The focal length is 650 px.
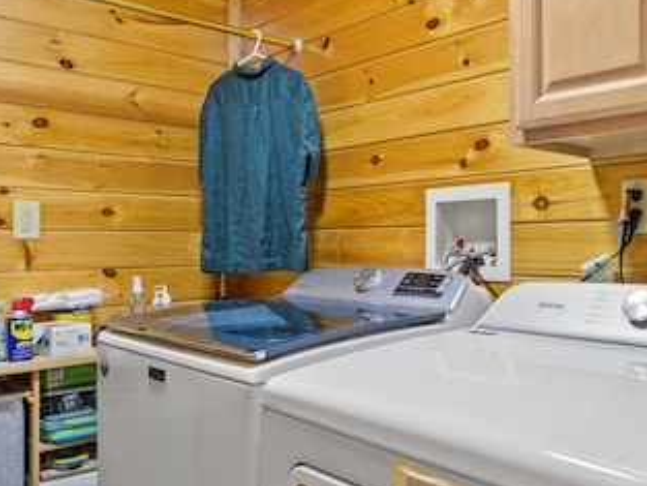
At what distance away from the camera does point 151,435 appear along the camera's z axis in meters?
1.34

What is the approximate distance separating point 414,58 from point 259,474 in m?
1.32

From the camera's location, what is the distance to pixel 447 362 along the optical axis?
1003mm

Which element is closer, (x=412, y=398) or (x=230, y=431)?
(x=412, y=398)

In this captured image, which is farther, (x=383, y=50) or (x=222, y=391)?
(x=383, y=50)

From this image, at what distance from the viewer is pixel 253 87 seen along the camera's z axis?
2290 mm

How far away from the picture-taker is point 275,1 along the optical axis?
8.25 feet

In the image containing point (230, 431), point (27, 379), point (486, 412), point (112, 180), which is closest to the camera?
point (486, 412)

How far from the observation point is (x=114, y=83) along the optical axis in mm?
2481

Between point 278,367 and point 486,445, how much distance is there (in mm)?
456

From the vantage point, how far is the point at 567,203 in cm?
150

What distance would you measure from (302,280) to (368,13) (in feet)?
2.92

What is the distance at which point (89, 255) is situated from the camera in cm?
243

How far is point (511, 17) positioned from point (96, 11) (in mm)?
1717

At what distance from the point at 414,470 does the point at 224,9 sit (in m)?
2.39

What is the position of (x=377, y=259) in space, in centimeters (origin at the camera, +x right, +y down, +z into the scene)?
(18, 5, 204)

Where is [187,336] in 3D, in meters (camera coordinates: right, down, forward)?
(-0.25, 0.18, 1.28)

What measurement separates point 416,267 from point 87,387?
1.16 metres

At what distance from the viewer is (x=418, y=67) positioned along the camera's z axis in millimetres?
1895

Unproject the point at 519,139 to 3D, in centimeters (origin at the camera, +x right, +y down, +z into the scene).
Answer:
(39, -20, 124)

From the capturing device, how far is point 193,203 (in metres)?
2.68

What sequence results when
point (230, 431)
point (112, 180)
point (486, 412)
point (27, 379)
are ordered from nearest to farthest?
point (486, 412) < point (230, 431) < point (27, 379) < point (112, 180)

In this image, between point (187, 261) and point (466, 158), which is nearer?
point (466, 158)
